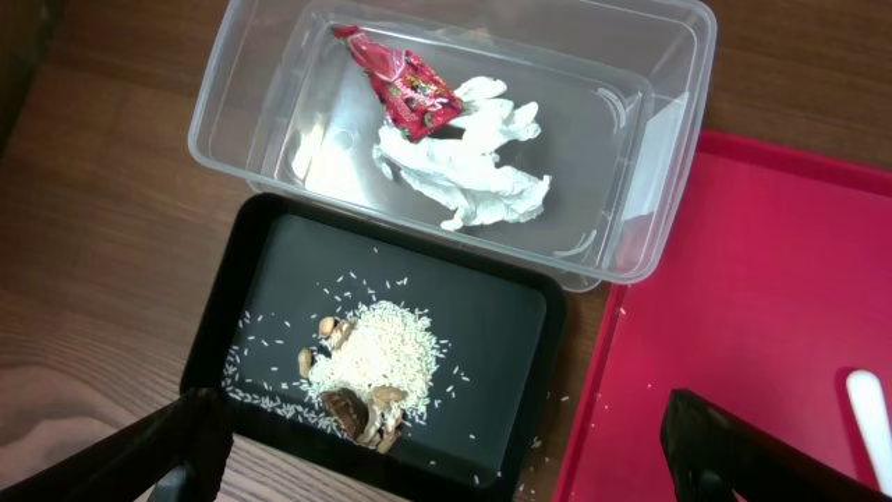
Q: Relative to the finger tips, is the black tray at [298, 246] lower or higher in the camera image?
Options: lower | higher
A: higher
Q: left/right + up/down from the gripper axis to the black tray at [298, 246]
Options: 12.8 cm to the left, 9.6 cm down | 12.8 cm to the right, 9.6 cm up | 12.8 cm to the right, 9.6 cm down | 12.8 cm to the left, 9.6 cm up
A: 12.8 cm to the left, 9.6 cm down
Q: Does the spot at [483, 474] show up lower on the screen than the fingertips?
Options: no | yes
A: yes
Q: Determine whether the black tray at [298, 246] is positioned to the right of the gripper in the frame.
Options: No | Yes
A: No
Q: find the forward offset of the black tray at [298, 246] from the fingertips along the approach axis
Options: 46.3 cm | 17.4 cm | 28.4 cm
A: 28.4 cm
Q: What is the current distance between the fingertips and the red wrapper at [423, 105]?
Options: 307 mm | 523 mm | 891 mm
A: 307 mm
